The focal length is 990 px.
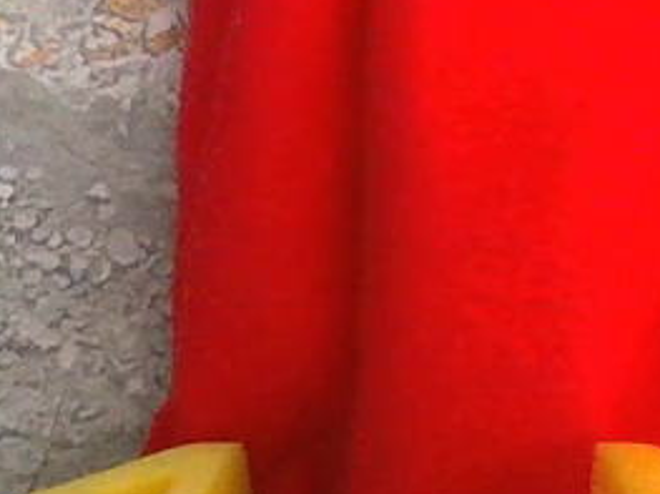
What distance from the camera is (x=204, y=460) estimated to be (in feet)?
0.290

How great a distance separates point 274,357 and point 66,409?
20 millimetres

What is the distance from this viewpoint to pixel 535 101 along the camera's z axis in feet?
0.330

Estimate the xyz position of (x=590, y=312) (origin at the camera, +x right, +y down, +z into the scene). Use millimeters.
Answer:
(27, 7, 102)

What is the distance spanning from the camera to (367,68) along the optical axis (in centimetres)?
9.7

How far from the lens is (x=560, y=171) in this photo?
0.101m

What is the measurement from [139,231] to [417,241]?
0.027m

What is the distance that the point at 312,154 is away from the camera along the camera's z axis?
0.096 meters

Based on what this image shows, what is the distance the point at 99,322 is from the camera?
0.098 metres

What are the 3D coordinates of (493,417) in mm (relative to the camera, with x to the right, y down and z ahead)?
(16, 16, 97)

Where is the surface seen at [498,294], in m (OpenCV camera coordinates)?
(0.017, 0.005, 0.097)

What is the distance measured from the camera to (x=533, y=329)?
9.8 cm

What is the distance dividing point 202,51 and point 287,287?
0.025 m

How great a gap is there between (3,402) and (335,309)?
3.2cm

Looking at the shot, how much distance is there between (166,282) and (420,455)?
0.030m

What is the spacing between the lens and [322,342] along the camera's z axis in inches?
3.81

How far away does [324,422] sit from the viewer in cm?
9.8

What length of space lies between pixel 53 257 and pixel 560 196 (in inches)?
1.99
